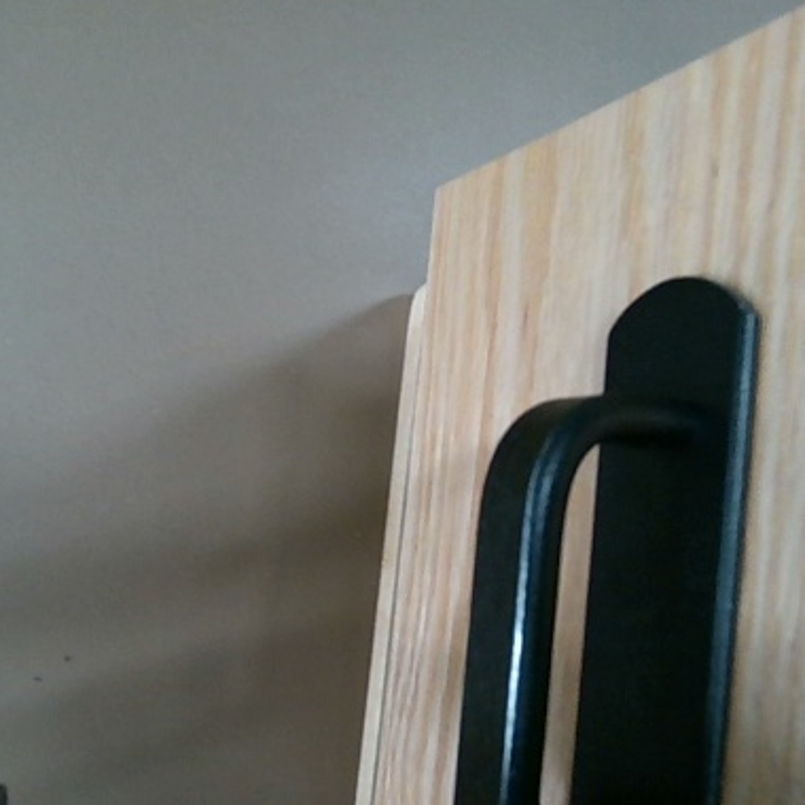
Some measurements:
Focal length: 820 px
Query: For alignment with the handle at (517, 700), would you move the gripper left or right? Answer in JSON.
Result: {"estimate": "right"}
